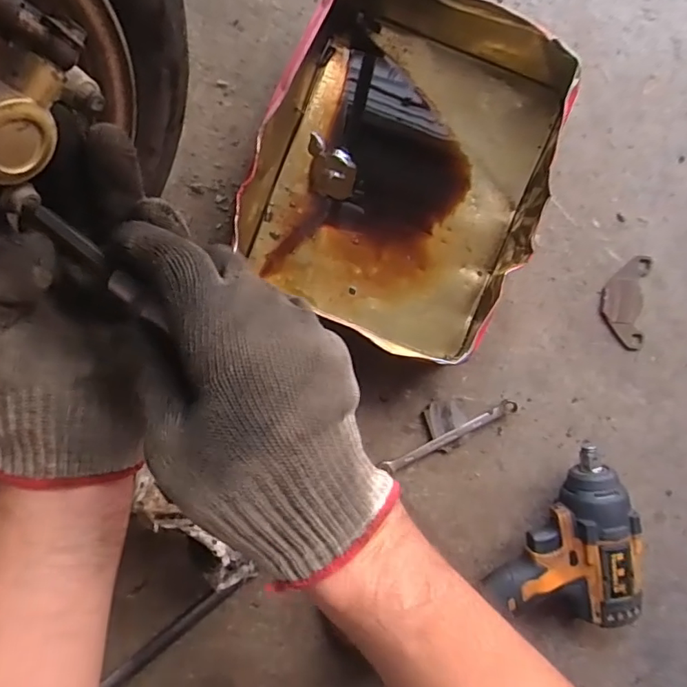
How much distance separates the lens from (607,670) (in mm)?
519

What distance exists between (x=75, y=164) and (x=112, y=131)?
0.026 meters

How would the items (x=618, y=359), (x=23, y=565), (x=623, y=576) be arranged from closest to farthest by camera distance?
(x=23, y=565) < (x=623, y=576) < (x=618, y=359)

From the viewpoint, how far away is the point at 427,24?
435 mm

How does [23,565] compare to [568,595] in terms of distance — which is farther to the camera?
[568,595]

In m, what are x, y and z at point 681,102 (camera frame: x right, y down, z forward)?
(0.308, -0.219, 0.471)

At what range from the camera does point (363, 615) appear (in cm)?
19.6

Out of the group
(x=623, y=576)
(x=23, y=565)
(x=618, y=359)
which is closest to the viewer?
(x=23, y=565)

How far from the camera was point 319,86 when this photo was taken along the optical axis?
1.477 feet

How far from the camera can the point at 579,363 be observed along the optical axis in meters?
0.479

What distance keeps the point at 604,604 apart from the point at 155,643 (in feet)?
1.328

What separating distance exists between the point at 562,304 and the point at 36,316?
415 millimetres

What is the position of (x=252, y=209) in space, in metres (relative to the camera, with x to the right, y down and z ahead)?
(-0.077, -0.113, 0.438)

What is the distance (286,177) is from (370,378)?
19.2 centimetres

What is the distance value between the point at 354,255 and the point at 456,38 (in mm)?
200

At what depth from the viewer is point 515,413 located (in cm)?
47.6

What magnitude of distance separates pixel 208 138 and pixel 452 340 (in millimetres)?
281

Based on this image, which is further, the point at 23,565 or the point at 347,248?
the point at 347,248

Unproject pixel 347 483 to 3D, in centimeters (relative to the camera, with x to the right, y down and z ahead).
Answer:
(0.2, 5.6, 20.7)

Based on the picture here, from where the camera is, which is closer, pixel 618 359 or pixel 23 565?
pixel 23 565

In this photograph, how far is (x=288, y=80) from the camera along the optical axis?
396 mm

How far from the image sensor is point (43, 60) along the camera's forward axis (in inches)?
7.85

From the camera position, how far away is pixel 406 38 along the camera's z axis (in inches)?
17.66
